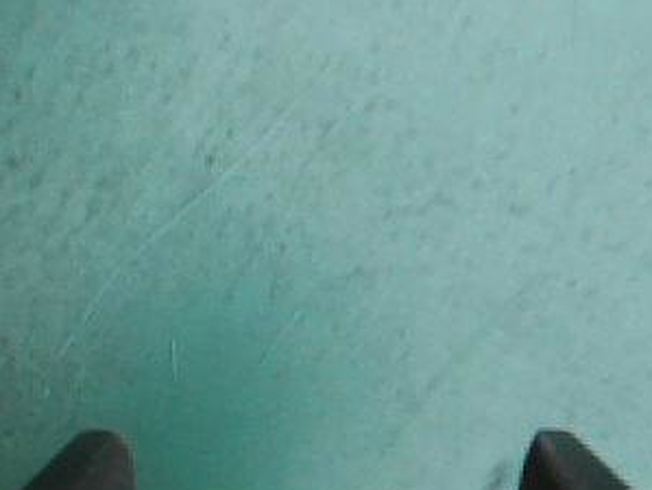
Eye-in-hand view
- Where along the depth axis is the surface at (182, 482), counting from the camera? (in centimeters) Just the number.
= 28.6
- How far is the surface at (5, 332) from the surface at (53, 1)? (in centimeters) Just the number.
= 9.0
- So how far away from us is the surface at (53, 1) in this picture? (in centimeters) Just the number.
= 28.9
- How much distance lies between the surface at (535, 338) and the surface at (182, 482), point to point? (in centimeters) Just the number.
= 10.4
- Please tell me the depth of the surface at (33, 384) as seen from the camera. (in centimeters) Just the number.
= 28.3
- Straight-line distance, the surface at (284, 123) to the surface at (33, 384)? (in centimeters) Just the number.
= 9.7
